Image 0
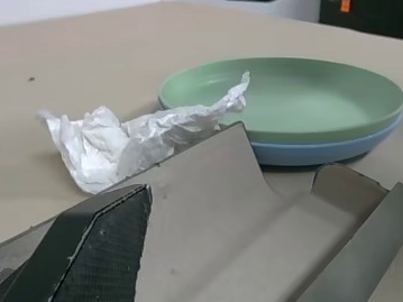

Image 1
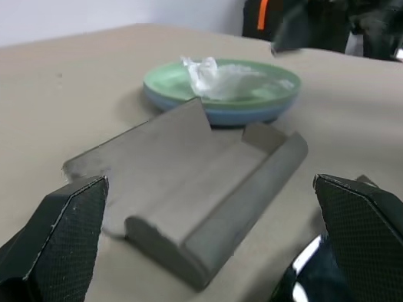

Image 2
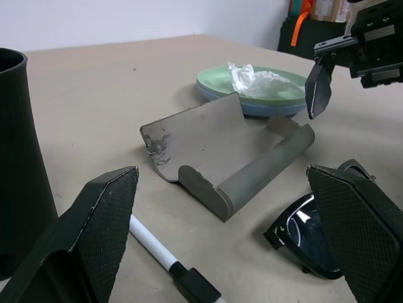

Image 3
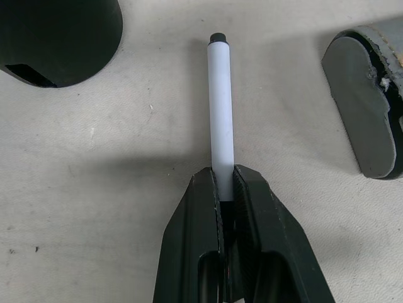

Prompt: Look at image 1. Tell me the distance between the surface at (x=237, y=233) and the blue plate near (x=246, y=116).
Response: 16.3 centimetres.

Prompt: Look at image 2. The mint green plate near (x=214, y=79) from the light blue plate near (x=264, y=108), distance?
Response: 14.3 centimetres.

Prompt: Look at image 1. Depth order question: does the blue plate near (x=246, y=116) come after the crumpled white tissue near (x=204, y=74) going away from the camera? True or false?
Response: False.

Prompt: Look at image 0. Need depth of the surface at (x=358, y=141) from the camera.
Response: 28.1 centimetres.

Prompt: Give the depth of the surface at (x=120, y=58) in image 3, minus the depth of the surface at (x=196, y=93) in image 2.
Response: -30.9 centimetres.

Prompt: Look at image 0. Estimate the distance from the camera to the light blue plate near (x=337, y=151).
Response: 28.3 centimetres.

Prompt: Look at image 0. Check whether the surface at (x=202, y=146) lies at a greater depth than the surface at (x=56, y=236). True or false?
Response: True.

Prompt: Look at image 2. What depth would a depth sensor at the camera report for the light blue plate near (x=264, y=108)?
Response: 33.8 centimetres.

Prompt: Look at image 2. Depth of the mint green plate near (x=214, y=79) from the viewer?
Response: 44.3 centimetres.

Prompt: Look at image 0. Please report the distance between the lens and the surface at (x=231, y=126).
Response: 25.0 centimetres.

